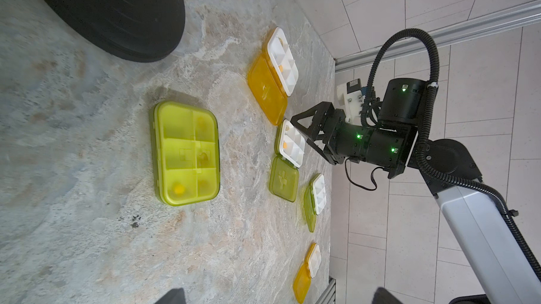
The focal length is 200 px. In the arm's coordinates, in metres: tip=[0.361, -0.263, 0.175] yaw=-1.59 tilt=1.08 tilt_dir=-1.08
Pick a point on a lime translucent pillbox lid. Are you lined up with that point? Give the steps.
Lime translucent pillbox lid: pixel (283, 179)
Going straight down, the gripper lands at: (128, 241)
Offset right in the image ≈ 0.248 m
Offset up in the image ≈ 0.047 m
Image right, in the arm's axes = (cos(yaw), sin(yaw)) = (cos(-1.59), sin(-1.59)) = (-0.019, -1.000)
Image up, in the arm's axes = (-sin(yaw), cos(yaw)) = (1.000, -0.019)
Move = offset right × image right + offset up × image up = 0.248 × (-0.019, -1.000) + 0.047 × (1.000, -0.019) = (0.042, -0.249) m
Goal = tip + move = (0.361, -0.263) + (0.042, -0.249) = (0.403, -0.512) m
Distance to move = √(0.042² + (-0.249)²) = 0.253 m
Lined up (within 0.02 m)? 0.253 ≥ 0.02, so no
